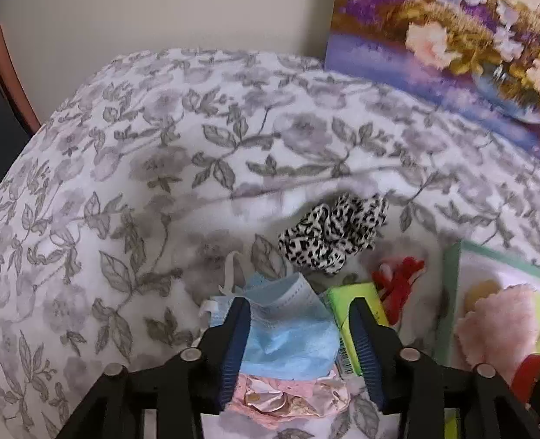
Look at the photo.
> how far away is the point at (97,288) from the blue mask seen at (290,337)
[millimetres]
roughly 195 mm
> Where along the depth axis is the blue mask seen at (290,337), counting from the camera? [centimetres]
roughly 12.9 cm
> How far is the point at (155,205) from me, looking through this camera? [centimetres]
roughly 25.4 cm
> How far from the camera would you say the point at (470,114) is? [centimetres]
roughly 31.9 cm
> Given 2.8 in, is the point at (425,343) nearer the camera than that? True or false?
false
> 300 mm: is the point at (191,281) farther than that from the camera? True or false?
false
